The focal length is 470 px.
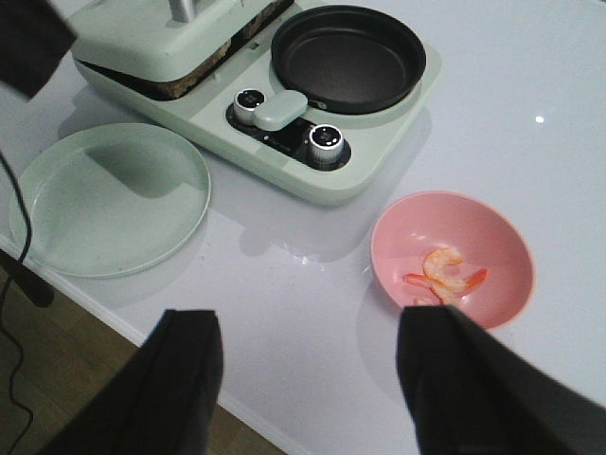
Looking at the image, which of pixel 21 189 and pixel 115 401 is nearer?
pixel 115 401

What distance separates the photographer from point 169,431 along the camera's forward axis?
75mm

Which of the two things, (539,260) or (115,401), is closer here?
(115,401)

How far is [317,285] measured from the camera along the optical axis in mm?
428

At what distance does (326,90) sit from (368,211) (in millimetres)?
136

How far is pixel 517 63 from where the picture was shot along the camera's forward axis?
2.040 feet

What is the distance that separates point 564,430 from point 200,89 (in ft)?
1.518

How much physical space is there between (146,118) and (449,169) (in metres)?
0.346

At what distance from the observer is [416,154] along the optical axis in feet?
1.714

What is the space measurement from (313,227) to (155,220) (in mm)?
154

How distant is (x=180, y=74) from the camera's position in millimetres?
428

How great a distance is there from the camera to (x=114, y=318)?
1.318ft

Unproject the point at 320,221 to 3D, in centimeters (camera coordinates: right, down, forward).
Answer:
(2.0, 0.5, 46.8)

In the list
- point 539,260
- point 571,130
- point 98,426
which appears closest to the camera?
point 98,426

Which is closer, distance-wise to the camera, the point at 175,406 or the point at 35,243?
the point at 175,406

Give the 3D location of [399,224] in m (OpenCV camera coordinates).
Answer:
(0.089, 0.007, 0.421)

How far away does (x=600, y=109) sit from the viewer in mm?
578

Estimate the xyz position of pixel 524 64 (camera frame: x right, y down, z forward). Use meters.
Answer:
(0.296, -0.200, 0.621)

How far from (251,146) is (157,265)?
0.461 feet

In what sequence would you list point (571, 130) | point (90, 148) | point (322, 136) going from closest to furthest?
point (322, 136) → point (90, 148) → point (571, 130)

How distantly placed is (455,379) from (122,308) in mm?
372

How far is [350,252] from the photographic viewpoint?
45.0cm

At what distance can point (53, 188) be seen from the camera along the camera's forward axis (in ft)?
1.540
